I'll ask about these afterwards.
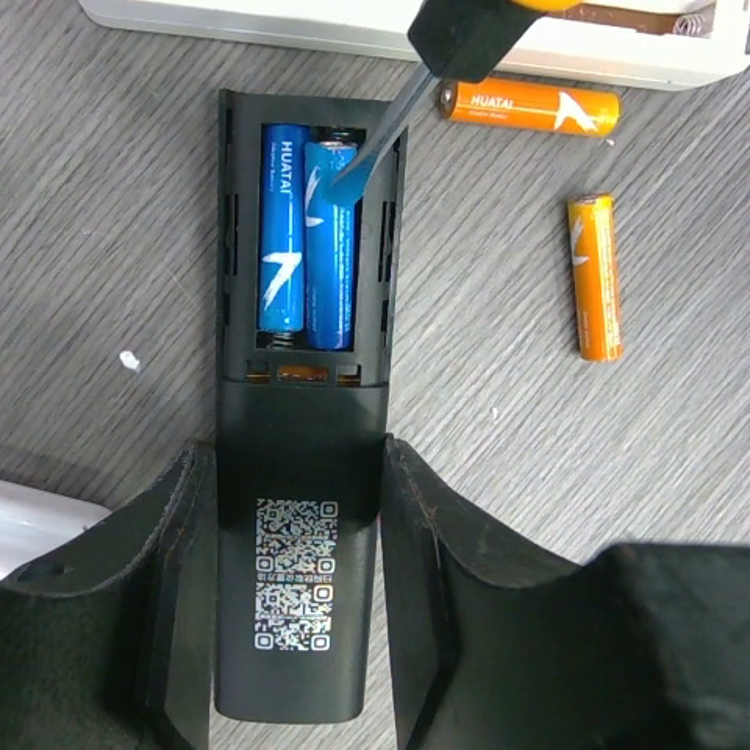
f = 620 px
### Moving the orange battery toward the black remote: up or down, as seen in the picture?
down

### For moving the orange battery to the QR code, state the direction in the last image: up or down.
down

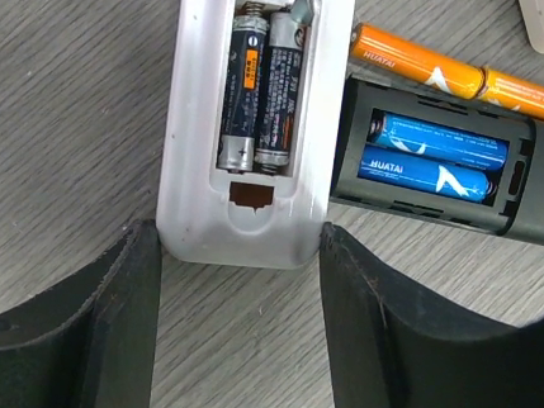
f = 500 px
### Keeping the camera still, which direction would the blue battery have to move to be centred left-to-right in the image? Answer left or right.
left

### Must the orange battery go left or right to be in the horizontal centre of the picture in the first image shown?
left

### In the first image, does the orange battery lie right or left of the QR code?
right

